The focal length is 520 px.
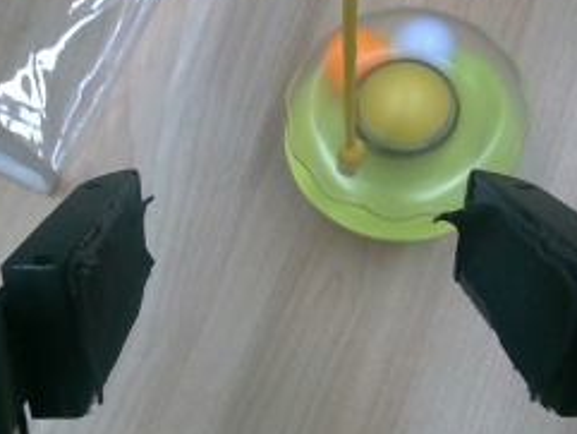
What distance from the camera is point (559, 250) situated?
0.267 ft

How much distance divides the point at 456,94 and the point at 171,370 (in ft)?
0.539

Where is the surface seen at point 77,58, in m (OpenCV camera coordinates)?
(-0.110, -0.082, 0.265)

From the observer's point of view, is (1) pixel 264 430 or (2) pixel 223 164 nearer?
(1) pixel 264 430

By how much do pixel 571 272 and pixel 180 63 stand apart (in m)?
0.222

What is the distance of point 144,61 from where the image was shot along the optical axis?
0.856 feet

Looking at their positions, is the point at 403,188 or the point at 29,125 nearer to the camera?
the point at 403,188

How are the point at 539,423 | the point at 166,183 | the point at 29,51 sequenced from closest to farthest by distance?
the point at 539,423
the point at 166,183
the point at 29,51

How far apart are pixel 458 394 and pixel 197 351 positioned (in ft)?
0.370

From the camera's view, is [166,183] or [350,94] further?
[166,183]

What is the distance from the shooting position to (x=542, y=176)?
9.30 inches

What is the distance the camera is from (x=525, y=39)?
24.8 centimetres

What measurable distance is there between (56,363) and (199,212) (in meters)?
0.170

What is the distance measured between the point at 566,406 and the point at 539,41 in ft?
0.703

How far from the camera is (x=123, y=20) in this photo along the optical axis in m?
0.267

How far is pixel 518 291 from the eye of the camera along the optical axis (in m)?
0.091

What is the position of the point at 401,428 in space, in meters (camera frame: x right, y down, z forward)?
(0.047, 0.088, 0.219)

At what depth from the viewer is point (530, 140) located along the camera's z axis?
9.43 inches

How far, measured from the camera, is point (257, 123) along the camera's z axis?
0.249 metres

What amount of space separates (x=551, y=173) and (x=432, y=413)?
11.8 cm

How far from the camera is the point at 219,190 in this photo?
0.244 meters

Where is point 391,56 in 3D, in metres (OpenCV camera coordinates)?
(0.038, -0.060, 0.195)

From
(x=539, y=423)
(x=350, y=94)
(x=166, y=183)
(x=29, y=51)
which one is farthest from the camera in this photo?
(x=29, y=51)
